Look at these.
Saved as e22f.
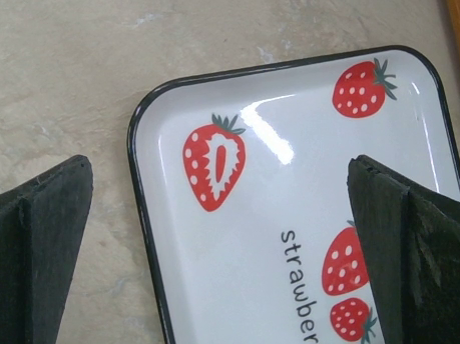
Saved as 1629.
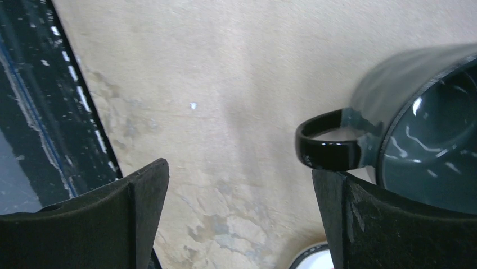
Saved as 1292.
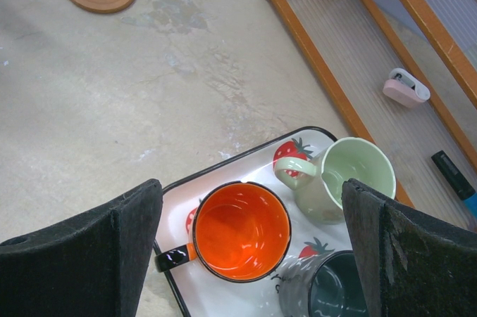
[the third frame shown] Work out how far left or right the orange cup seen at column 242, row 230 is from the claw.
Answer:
left 0.013 metres
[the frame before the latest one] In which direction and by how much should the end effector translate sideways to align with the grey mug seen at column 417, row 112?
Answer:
right 0.119 metres
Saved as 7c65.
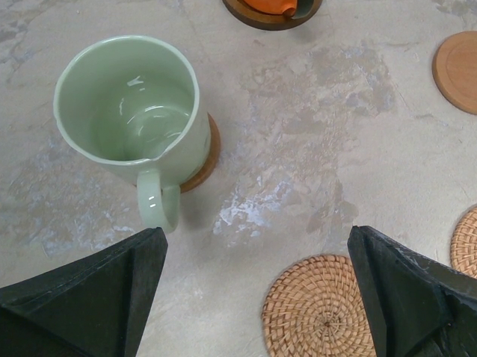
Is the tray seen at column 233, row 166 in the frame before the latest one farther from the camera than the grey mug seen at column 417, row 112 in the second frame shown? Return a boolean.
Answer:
true
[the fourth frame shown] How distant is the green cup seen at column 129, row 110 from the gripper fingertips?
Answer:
0.176 metres
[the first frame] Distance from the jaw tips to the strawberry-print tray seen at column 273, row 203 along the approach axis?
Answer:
0.070 metres
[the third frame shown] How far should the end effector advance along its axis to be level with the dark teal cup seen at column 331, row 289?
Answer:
0.014 metres
